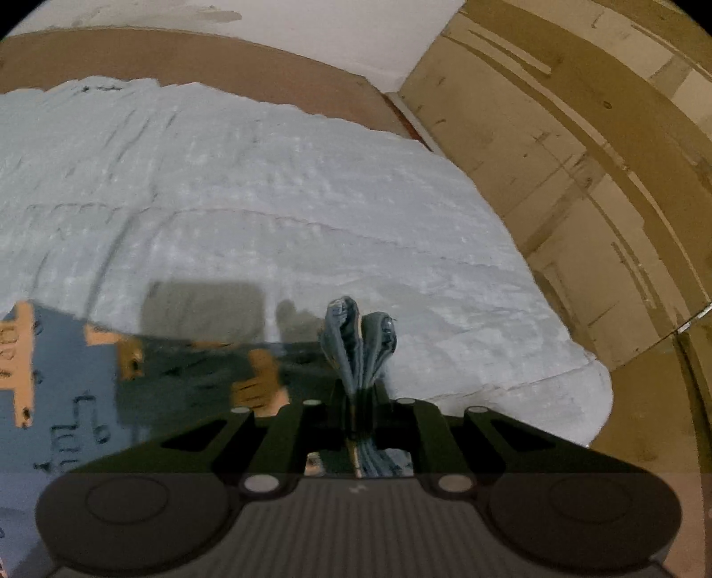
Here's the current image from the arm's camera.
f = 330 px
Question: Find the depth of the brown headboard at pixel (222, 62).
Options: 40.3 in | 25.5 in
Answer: 25.5 in

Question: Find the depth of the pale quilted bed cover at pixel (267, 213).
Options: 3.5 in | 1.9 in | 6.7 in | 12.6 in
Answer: 12.6 in

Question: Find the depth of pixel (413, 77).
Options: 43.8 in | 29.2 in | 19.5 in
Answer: 43.8 in

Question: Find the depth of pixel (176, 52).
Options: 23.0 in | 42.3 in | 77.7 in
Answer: 23.0 in

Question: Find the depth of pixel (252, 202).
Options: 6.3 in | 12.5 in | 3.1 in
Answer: 12.5 in

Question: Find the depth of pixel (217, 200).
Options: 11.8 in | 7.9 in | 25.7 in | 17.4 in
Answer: 11.8 in

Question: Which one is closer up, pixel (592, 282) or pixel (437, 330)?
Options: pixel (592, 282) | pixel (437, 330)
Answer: pixel (437, 330)

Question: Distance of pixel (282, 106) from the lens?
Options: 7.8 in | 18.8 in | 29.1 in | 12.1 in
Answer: 18.8 in

